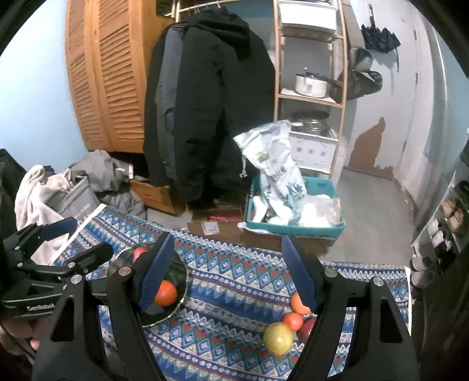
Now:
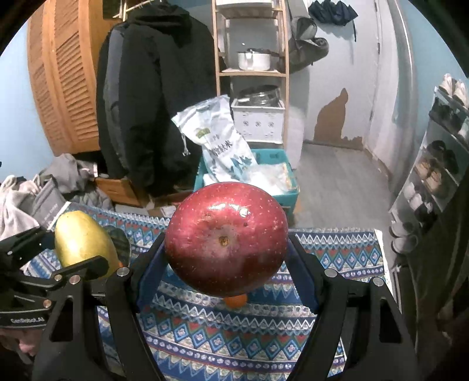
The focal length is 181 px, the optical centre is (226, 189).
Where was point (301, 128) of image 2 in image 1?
[343, 155]
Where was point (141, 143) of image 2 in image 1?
[195, 157]
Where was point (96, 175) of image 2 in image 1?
[131, 176]
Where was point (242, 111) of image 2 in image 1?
[297, 137]
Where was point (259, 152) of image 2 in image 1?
[308, 180]
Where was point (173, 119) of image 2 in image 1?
[235, 138]
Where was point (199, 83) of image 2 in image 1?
[258, 102]
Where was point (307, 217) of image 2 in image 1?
[341, 247]
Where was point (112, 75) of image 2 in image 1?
[169, 79]
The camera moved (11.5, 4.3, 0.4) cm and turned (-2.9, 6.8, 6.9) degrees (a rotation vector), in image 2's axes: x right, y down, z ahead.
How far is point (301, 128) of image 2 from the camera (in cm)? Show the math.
Match in image 1: (343, 155)
Lens distortion: too large to triangulate
Depth by eye ≈ 102.8 cm
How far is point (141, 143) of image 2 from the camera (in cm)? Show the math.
Match in image 1: (195, 157)
Lens distortion: too large to triangulate
Depth by eye ≈ 59.8 cm
